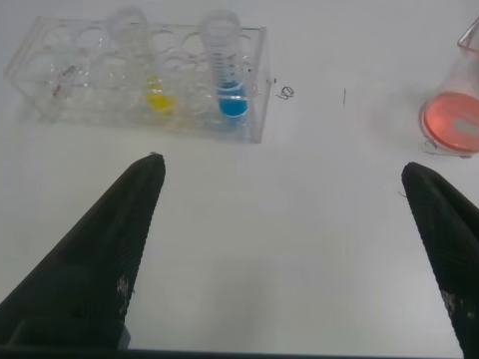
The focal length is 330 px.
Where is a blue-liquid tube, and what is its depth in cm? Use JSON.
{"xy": [220, 28], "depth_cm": 24.1}
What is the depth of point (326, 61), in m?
0.372
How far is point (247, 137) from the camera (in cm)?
33.4
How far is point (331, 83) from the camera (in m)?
0.358
